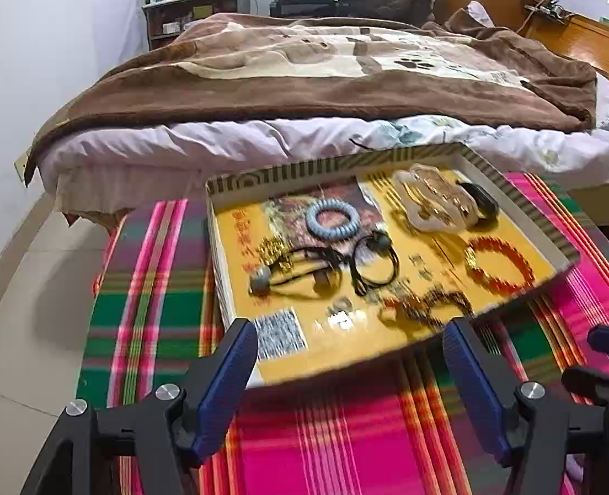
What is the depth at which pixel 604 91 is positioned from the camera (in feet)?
2.630

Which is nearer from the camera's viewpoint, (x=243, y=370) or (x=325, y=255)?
(x=243, y=370)

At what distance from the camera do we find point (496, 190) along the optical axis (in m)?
0.358

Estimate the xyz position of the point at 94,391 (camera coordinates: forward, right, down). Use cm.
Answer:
(21.6, -17.2, 11.4)

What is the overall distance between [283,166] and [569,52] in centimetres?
196.6

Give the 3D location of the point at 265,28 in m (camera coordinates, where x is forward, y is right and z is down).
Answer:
(1.105, -0.178, -0.834)

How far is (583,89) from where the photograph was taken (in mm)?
830

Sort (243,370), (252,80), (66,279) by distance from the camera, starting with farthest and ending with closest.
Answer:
(66,279) → (252,80) → (243,370)

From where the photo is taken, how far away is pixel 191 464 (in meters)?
0.069

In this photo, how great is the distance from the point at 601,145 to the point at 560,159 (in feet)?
0.673

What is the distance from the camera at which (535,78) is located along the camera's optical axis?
99.1 centimetres

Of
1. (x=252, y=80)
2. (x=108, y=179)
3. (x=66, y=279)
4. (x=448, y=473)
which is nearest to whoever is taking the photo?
(x=448, y=473)

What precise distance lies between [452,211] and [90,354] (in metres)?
0.347

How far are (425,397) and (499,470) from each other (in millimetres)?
80

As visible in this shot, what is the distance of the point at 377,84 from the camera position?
2.564 ft

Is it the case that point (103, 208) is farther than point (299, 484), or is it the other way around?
point (103, 208)

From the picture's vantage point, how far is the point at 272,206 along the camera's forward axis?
1.194 feet

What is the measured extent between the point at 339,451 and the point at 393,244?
0.640 ft

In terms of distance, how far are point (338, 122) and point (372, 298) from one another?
1.454 ft

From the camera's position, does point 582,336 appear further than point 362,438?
Yes

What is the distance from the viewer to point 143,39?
6.242 ft

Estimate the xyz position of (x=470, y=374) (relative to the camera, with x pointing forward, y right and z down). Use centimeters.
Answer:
(8.6, 4.7, 3.8)

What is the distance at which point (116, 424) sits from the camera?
0.235ft
